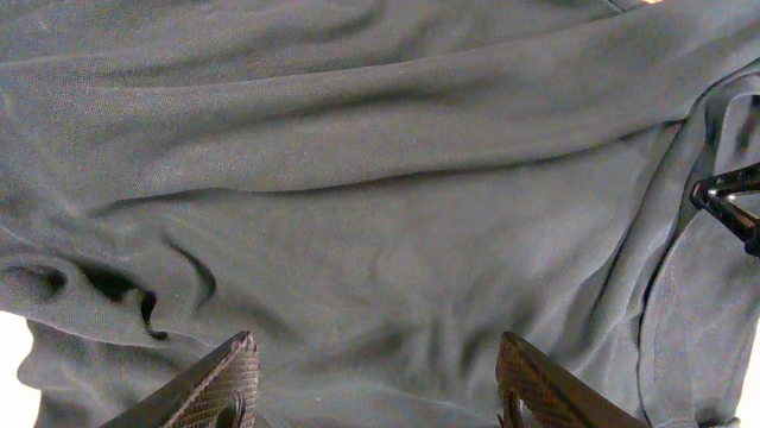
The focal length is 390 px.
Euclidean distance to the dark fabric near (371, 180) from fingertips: 16.2 centimetres.
